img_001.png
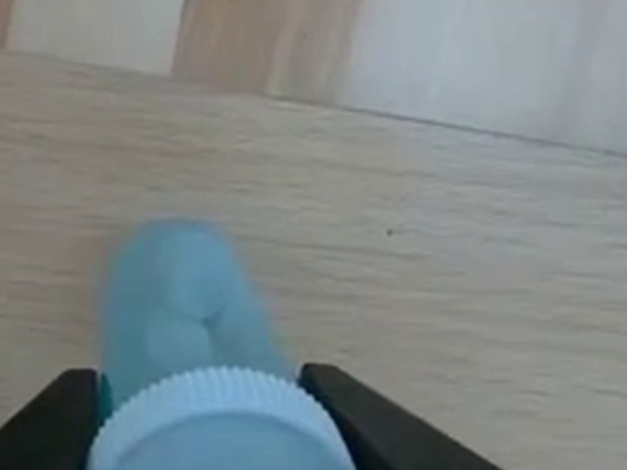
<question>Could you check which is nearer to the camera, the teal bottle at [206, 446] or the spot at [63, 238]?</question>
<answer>teal bottle at [206, 446]</answer>
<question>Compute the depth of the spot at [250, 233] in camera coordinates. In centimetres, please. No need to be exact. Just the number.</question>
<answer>15</answer>
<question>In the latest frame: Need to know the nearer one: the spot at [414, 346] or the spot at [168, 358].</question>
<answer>spot at [168, 358]</answer>
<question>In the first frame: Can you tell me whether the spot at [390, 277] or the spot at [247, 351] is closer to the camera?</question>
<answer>spot at [247, 351]</answer>
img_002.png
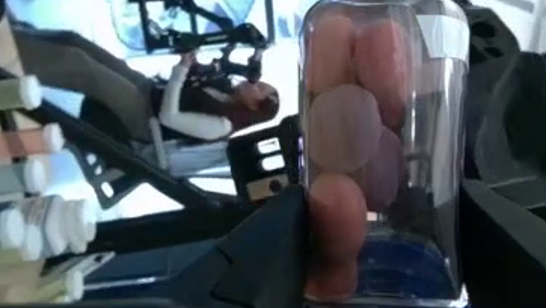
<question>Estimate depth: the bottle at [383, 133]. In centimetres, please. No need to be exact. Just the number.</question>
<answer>9</answer>
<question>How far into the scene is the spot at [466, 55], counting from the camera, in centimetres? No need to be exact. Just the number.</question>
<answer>9</answer>
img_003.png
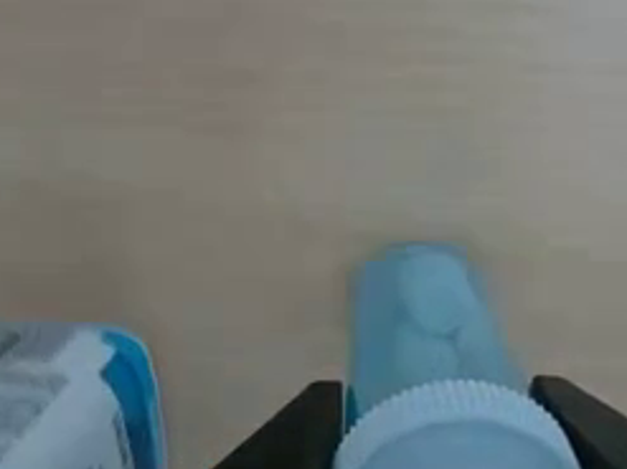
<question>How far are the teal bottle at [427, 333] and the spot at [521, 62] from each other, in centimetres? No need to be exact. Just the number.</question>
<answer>5</answer>
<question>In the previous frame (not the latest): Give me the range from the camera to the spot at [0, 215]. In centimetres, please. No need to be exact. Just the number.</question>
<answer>36</answer>
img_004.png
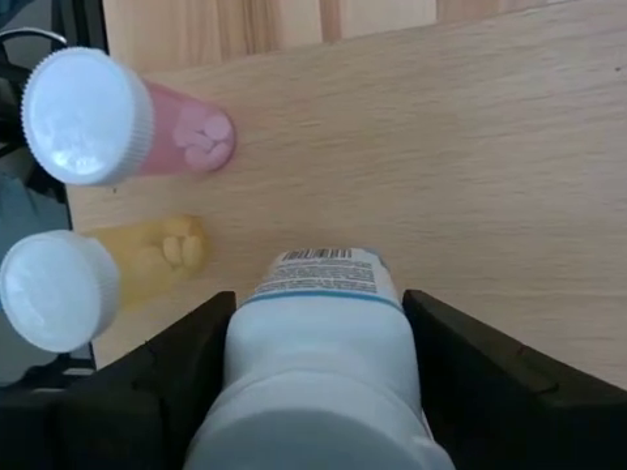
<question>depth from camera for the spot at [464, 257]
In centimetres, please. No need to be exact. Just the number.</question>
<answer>13</answer>
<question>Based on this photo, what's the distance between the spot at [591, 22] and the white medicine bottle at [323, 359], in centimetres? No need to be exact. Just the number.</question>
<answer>11</answer>
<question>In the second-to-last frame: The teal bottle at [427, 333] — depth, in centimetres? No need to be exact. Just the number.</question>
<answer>11</answer>
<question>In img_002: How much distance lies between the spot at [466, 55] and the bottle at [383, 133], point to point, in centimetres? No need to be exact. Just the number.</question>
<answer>2</answer>
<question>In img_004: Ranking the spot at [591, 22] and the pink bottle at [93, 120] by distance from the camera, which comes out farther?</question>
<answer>spot at [591, 22]</answer>
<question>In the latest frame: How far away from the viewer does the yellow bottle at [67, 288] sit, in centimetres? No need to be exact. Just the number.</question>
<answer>9</answer>
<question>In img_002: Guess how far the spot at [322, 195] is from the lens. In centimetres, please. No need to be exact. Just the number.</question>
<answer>9</answer>
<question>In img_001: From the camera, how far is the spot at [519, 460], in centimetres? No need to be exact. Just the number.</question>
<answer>16</answer>
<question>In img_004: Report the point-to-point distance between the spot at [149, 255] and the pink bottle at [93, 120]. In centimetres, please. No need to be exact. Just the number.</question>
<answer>5</answer>
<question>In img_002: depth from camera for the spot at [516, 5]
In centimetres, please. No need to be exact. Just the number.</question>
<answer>316</answer>
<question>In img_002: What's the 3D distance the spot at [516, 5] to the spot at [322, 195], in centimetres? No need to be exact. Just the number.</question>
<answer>366</answer>
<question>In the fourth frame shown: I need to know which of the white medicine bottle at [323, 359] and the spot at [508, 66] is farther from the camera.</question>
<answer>spot at [508, 66]</answer>
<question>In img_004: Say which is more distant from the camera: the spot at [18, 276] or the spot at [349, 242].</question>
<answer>spot at [349, 242]</answer>
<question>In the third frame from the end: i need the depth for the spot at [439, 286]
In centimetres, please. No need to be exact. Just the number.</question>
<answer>9</answer>
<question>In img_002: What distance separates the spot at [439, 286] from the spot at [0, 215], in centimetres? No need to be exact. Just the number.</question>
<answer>35</answer>
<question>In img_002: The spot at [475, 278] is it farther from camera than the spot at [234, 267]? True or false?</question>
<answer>True</answer>
